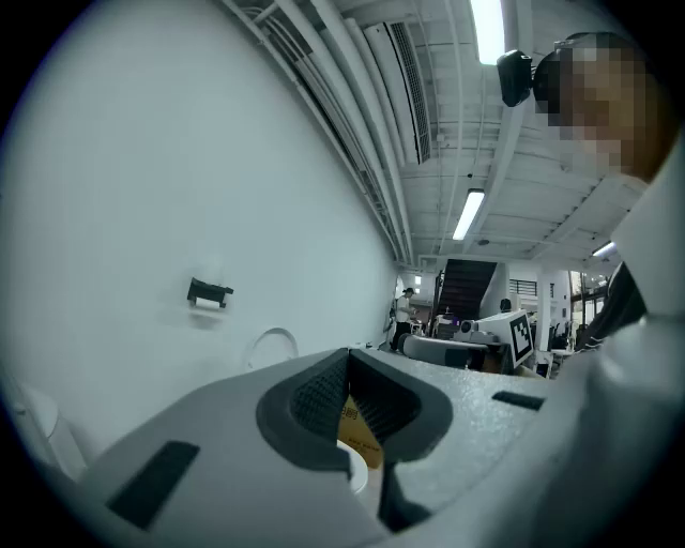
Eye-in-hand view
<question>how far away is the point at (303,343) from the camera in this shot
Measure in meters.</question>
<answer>About 1.205 m.</answer>
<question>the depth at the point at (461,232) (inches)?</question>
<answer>About 85.3 in.</answer>
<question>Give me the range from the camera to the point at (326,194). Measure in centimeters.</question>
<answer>The depth is 133.5 cm.</answer>
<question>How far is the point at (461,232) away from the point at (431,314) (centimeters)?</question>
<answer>Somewhere around 292.8 cm.</answer>
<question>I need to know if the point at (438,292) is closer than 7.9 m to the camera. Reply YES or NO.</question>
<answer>YES</answer>
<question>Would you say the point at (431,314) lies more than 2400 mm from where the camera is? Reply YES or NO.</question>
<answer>YES</answer>
